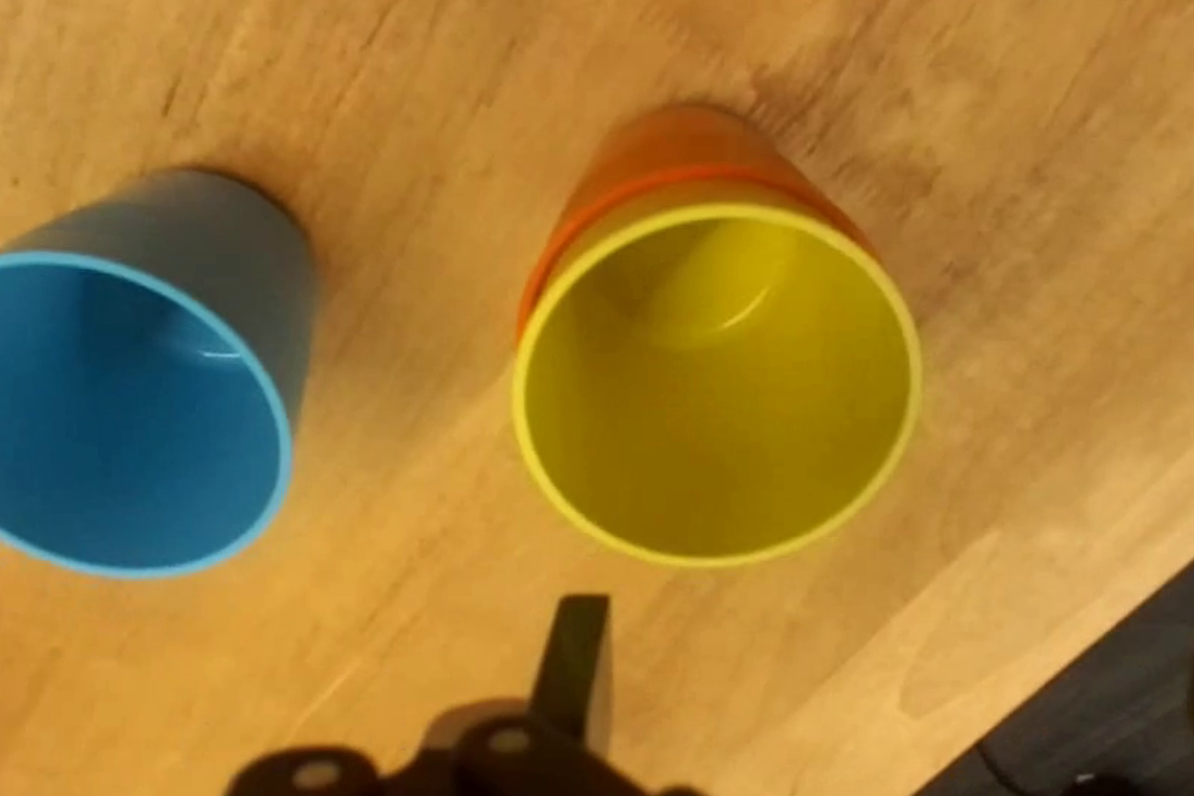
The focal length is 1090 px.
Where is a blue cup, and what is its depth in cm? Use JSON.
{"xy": [101, 351], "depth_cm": 28.1}
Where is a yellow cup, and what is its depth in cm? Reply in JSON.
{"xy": [719, 343], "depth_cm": 28.6}
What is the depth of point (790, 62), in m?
0.269
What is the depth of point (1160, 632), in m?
1.327
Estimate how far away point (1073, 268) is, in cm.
30.7
